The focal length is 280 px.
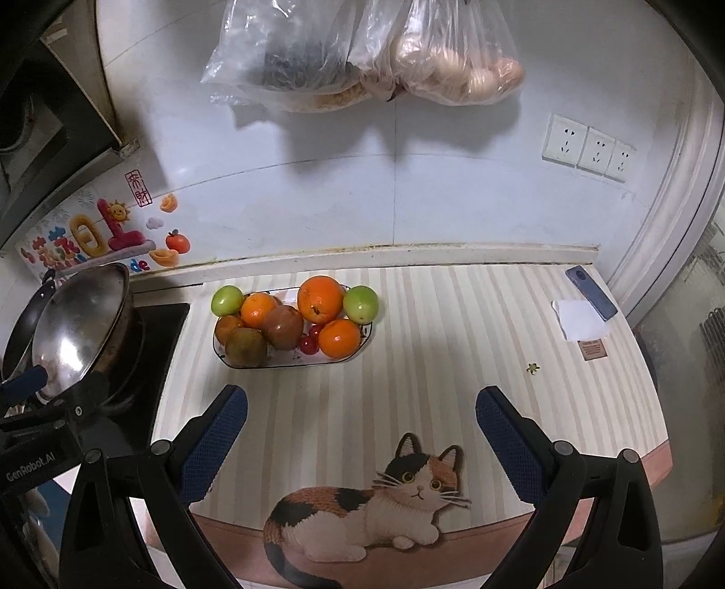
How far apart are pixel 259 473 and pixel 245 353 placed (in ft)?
0.582

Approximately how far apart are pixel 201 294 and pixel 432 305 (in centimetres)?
48.4

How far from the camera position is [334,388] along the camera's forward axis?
1.349 ft

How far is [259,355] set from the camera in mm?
390

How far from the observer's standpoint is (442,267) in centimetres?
55.7

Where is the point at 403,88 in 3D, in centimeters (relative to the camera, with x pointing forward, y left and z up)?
(24.7, -4.9, 25.4)

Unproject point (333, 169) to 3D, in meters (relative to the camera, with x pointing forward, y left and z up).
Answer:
(0.406, 0.043, 0.221)

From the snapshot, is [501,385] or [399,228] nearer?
[501,385]

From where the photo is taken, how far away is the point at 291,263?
549 millimetres

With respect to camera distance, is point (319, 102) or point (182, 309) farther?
point (182, 309)

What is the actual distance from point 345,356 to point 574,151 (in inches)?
21.69

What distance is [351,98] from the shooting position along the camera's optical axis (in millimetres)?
278

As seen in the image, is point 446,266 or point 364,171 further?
point 446,266

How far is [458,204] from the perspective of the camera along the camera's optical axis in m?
0.461

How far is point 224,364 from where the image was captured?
1.452 feet

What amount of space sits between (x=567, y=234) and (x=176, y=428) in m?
0.882

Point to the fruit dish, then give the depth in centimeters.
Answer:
(290, 362), 42.9 centimeters

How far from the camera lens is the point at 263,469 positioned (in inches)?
13.15
